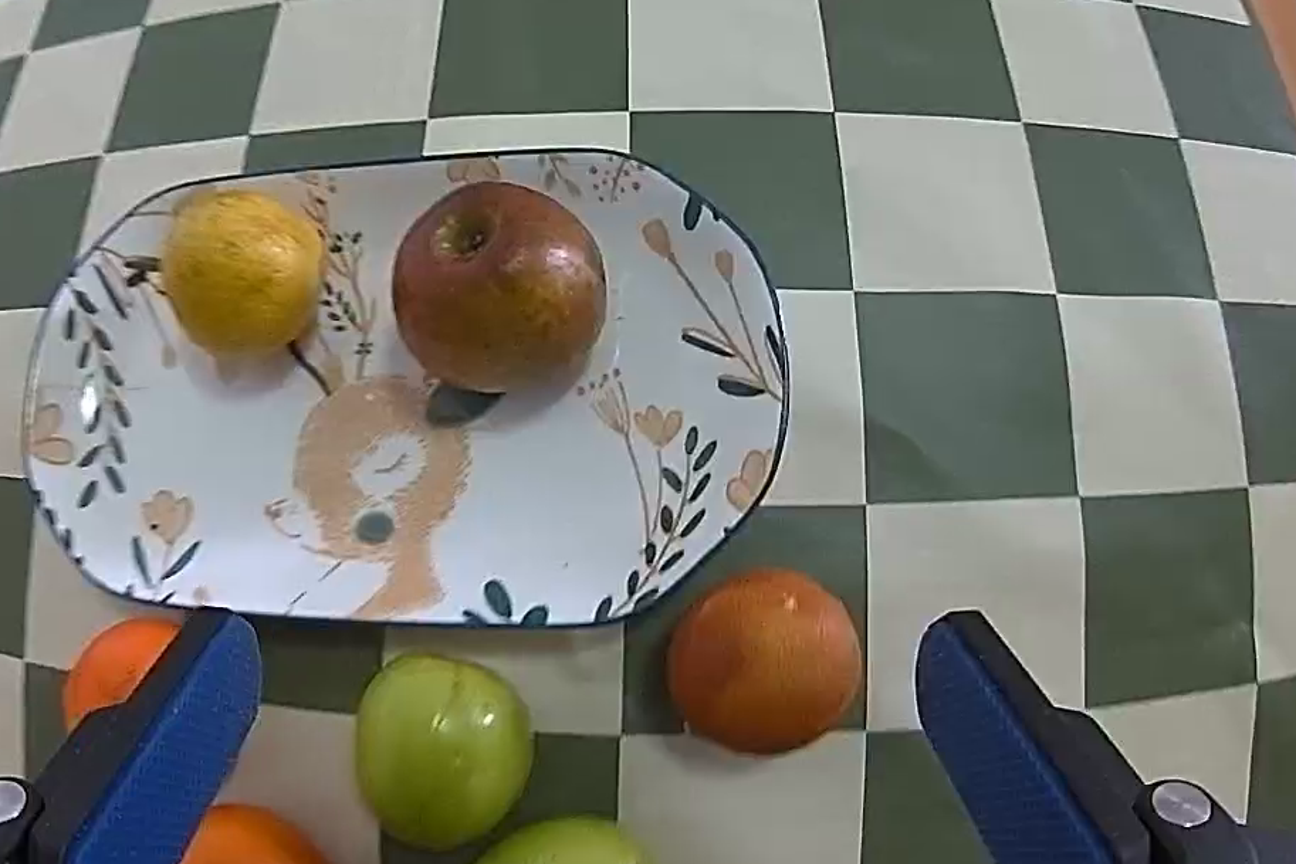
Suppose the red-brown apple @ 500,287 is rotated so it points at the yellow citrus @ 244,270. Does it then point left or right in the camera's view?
left
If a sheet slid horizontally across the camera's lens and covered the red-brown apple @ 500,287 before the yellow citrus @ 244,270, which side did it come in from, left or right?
right
